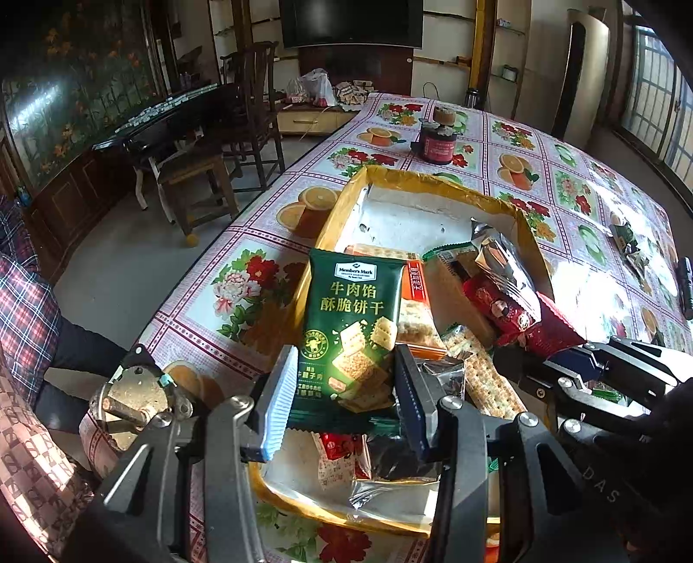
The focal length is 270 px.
Which is farther out, point (430, 155) or point (474, 296)?
=> point (430, 155)
is point (308, 81) further away than 3000 mm from cam
(yes/no)
=> No.
Tell me how far it is between point (445, 74) and point (375, 387). Use millimeters. Digits only.
=> 2440
Point (197, 131) is how far from the camera? Use millimeters. Digits only.
=> 1387
Where along the depth axis is point (375, 387), counting from the camera? Use millimeters. Digits only.
=> 111
Which is more close to camera, point (544, 172) or point (445, 74)?
=> point (544, 172)
